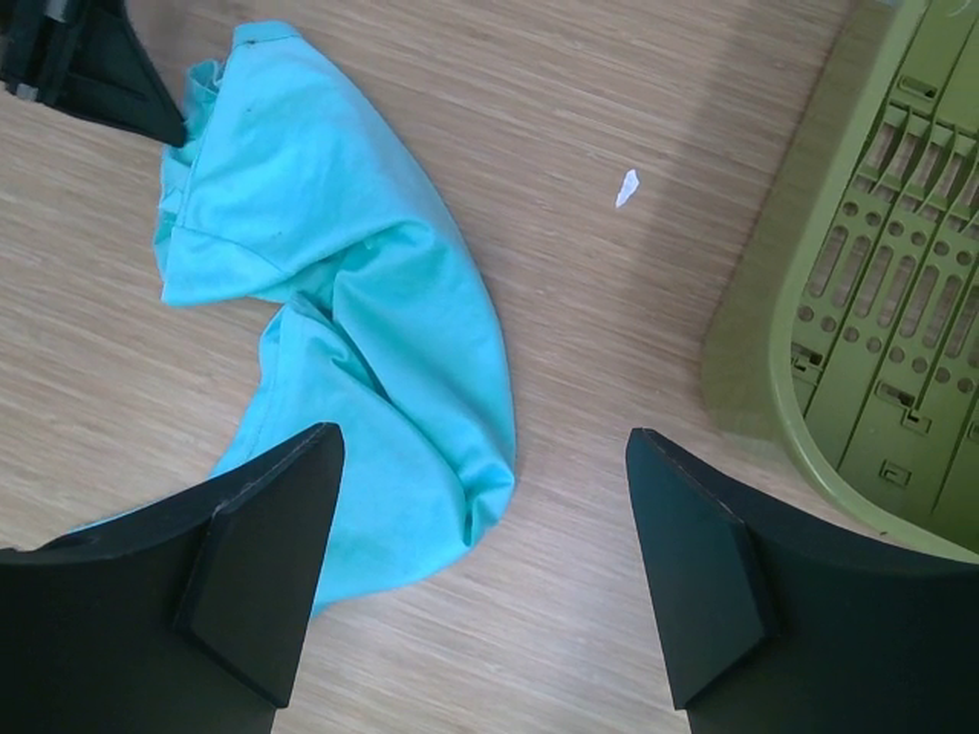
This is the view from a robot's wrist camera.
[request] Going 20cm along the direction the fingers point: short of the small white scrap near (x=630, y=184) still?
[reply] yes
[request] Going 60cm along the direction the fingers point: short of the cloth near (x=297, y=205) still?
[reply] no
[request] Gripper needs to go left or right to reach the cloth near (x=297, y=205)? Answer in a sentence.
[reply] The cloth near (x=297, y=205) is positioned to the gripper's left.
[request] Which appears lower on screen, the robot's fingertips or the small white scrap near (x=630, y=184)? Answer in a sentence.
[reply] In the photo, the robot's fingertips appear lower than the small white scrap near (x=630, y=184).
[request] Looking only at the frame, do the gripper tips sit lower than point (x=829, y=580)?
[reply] No.
